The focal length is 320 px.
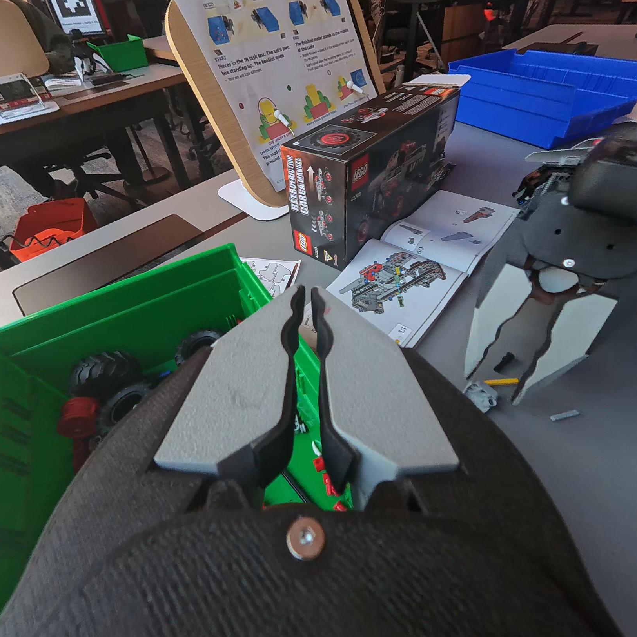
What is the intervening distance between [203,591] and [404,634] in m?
0.027

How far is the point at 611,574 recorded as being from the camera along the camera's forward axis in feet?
0.668

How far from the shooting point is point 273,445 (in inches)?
2.74

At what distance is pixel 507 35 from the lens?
3.819 metres

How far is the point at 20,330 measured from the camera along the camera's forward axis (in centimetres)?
24.0

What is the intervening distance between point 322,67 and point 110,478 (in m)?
0.550

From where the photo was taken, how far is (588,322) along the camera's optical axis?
0.224 m

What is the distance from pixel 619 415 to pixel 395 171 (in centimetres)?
32.4

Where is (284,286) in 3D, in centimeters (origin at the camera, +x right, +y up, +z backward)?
(-4.4, 4.1, -40.0)

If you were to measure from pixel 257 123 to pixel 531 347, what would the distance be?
399 mm

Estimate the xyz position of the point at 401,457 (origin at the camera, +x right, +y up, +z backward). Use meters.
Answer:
(0.017, -0.029, -0.066)

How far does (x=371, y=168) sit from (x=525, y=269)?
0.610 feet

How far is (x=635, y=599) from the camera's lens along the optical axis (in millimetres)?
196

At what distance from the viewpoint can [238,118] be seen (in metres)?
0.366

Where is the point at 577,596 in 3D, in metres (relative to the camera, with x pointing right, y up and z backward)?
(0.039, -0.041, -0.048)

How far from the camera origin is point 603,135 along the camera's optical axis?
24.83 inches

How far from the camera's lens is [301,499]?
236 mm

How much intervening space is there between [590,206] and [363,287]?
0.236 meters
